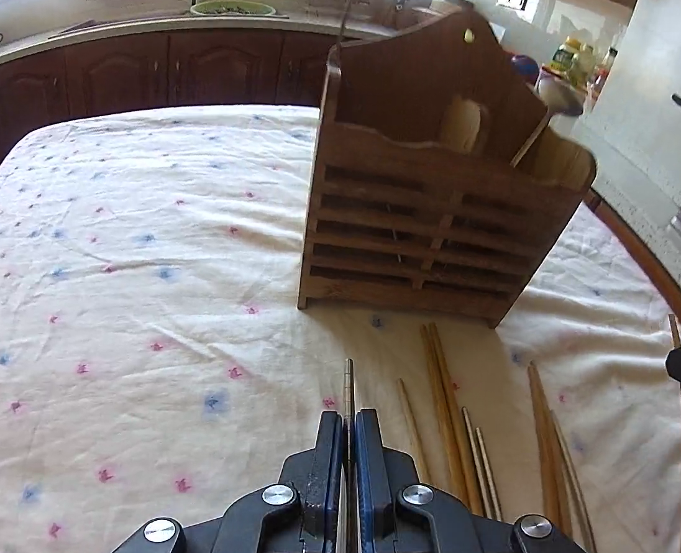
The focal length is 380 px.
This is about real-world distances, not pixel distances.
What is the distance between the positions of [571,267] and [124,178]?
438 millimetres

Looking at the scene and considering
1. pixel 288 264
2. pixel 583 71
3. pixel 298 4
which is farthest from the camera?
pixel 298 4

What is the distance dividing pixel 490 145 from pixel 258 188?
192mm

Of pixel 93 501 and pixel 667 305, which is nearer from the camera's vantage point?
pixel 93 501

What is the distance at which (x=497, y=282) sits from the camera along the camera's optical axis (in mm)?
224

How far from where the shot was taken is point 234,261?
9.81 inches

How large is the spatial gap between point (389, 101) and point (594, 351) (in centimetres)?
24.3

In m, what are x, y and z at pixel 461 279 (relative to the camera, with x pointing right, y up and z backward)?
(0.072, -0.001, -0.220)

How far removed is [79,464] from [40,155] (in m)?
0.372

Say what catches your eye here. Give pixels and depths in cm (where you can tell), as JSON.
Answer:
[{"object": "flowered white cloth", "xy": [83, 302], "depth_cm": 20.0}, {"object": "thin metal chopstick", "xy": [347, 392]}, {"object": "wooden utensil holder", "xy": [437, 227], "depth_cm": 19.5}, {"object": "sink", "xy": [232, 10], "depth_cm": 106.4}]

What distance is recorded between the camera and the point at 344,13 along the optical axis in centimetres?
129.9

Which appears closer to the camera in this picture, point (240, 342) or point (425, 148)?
point (425, 148)

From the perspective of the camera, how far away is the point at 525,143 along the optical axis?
0.210m

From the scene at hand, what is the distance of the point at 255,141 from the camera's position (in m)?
0.385

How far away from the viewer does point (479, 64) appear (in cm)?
18.9

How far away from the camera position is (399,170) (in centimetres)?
17.2

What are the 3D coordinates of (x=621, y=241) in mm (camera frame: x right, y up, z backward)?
(404, 64, -446)

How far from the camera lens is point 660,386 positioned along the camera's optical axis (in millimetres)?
245
